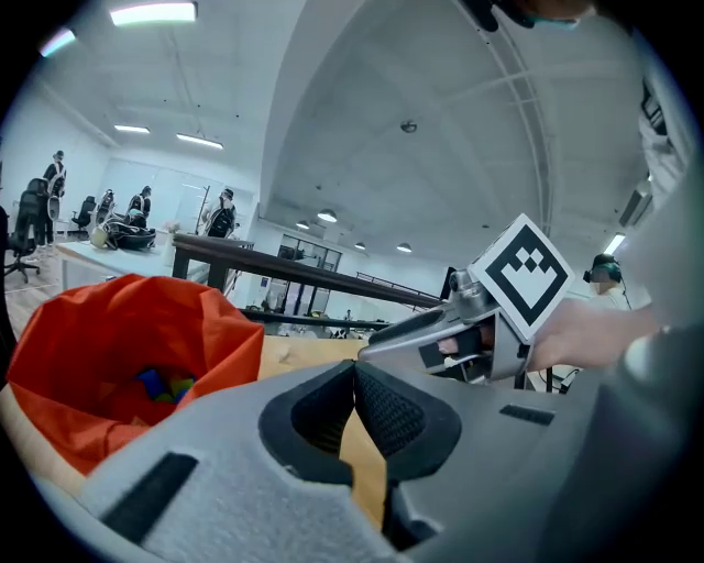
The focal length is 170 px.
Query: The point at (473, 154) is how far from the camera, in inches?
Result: 79.6 in
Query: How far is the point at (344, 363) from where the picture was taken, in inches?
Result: 4.0 in
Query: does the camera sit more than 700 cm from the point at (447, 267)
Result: No
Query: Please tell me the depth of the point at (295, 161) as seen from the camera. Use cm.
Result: 356.5 cm
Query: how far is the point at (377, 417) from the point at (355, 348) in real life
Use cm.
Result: 61.6 cm
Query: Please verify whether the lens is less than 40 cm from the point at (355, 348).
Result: No
